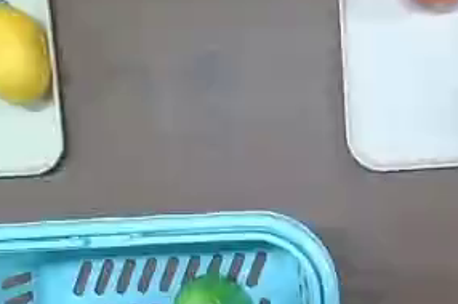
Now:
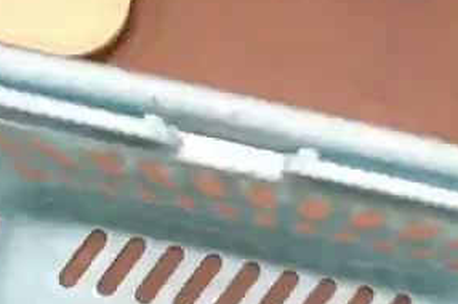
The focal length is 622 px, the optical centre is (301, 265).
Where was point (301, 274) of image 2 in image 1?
[202, 255]
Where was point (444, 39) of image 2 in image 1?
[241, 99]
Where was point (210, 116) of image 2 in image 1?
[91, 233]
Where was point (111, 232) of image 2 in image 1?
[93, 261]
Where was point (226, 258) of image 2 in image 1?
[158, 258]
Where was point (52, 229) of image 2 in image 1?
[61, 268]
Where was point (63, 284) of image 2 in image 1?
[76, 294]
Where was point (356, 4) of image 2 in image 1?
[185, 94]
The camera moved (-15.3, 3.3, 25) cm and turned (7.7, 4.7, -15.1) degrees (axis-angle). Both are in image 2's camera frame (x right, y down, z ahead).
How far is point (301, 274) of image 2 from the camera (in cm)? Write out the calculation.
Same point in image 1: (202, 255)
Lens distortion: small
Without the rotation = (202, 255) rotated by (-7.7, -4.7, 15.1) degrees = (144, 306)
Parallax in x = 144 - 301 = -157 px
Pixels from centre = 144 - 301 = -157 px
Depth = (focal length × move right - pixels from centre × move ahead) / parallax = (622 × (-15.3) - (-157) × 25) / (-157) = (-9516.6 - (-3925)) / (-157) = -5591.6 / (-157) = 35.6 cm
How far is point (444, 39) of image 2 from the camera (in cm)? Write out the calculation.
Same point in image 1: (241, 99)
Lens distortion: small
Without the rotation = (241, 99) rotated by (-7.7, -4.7, 15.1) degrees = (226, 168)
Parallax in x = 226 - 444 = -218 px
Pixels from centre = 226 - 301 = -75 px
Depth = (focal length × move right - pixels from centre × move ahead) / parallax = (622 × (-15.3) - (-75) × 25) / (-218) = (-9516.6 - (-1875)) / (-218) = -7641.6 / (-218) = 35.1 cm
